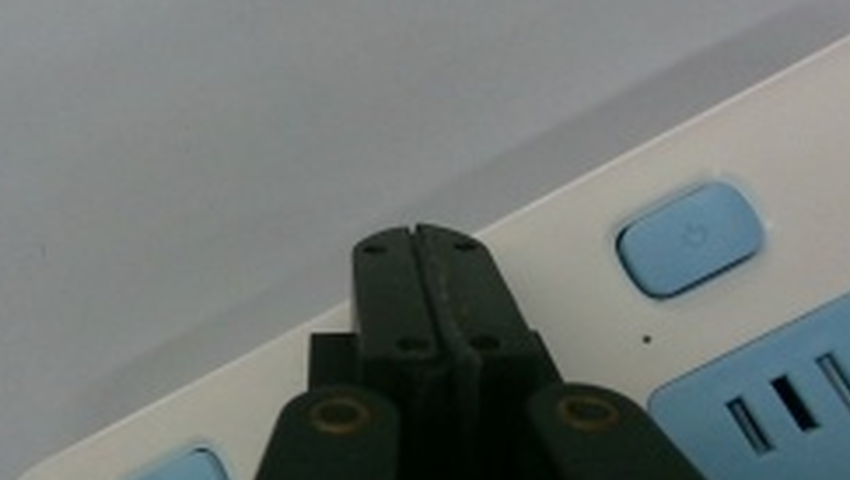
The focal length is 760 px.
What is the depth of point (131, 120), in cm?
16.7
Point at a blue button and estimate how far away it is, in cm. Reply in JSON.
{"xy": [701, 232], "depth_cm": 10.4}
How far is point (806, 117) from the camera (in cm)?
10.6
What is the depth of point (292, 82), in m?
0.16
